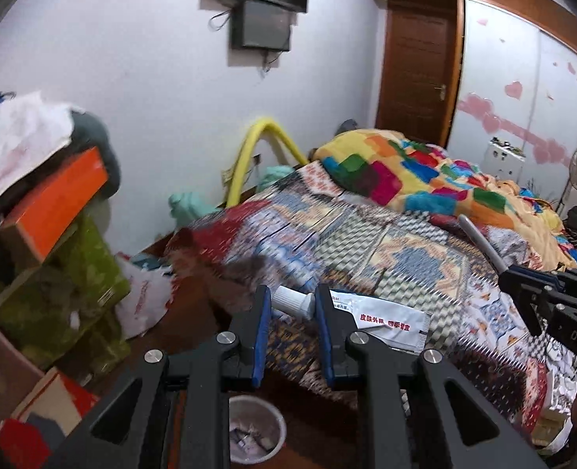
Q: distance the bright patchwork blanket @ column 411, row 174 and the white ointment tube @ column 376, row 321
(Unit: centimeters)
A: They're about 83.7 cm apart.
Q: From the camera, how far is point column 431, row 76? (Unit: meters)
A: Estimated at 1.966 m.
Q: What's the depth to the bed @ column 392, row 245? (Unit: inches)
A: Around 21.4 in.
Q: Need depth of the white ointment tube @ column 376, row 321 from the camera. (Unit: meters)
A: It's about 0.127 m away.
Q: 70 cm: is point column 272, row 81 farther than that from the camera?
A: yes
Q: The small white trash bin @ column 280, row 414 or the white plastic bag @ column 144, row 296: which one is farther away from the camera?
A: My answer is the white plastic bag.
